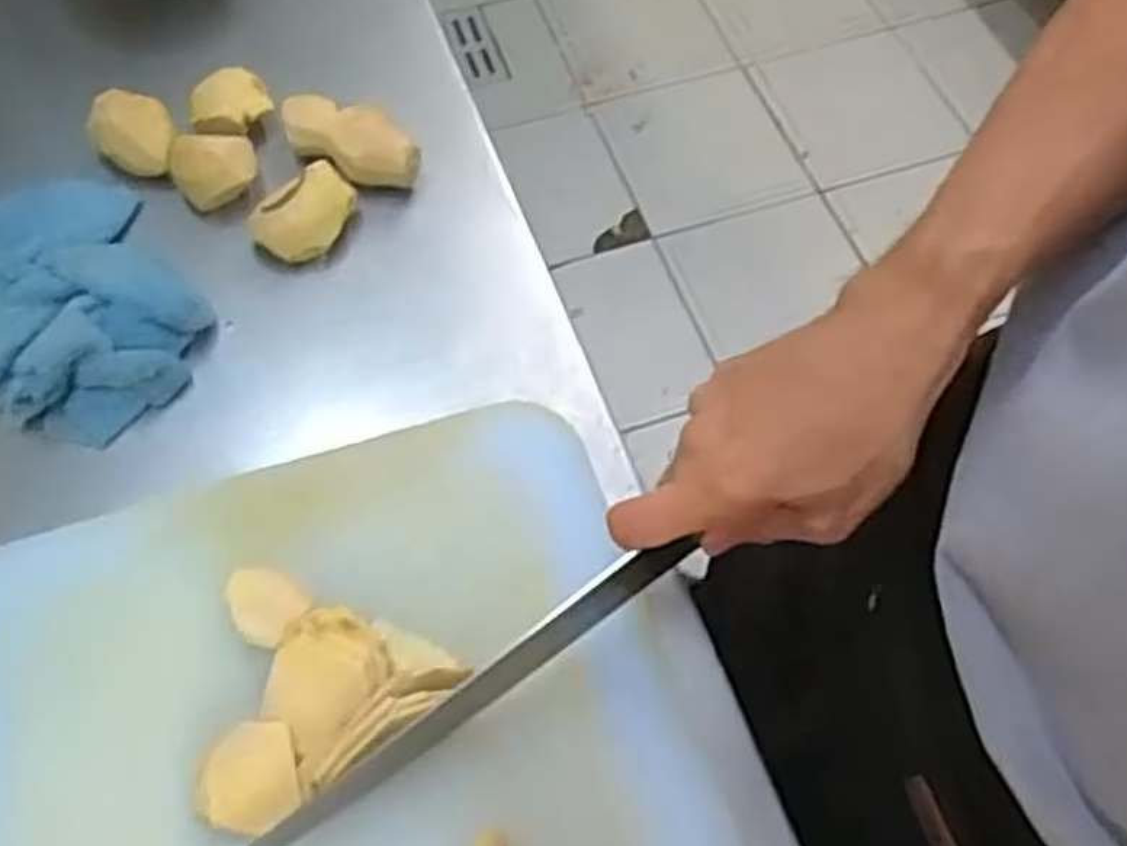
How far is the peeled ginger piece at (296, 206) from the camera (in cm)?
58.4
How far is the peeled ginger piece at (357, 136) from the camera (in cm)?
61.0
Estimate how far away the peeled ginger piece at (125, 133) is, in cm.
61.1
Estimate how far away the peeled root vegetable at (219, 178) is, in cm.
60.3
